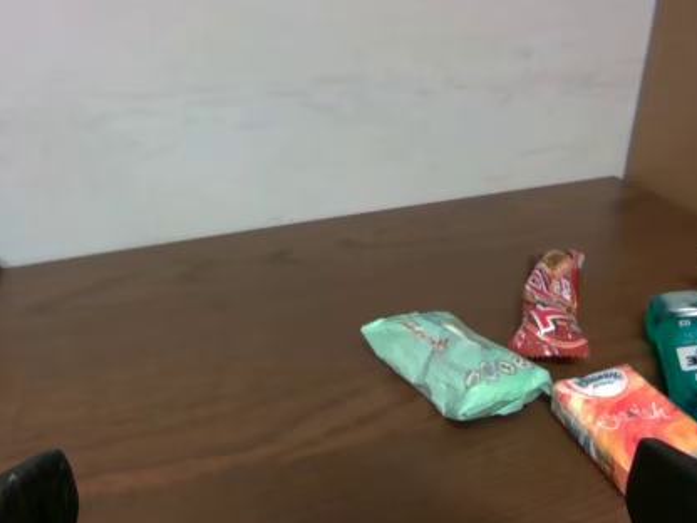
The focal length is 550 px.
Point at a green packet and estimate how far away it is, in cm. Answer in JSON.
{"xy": [474, 378], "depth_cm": 32.3}
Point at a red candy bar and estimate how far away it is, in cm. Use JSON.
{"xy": [550, 337], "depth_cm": 37.1}
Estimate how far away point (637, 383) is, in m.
0.321
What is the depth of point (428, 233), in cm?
56.4
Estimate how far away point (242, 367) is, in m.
0.394
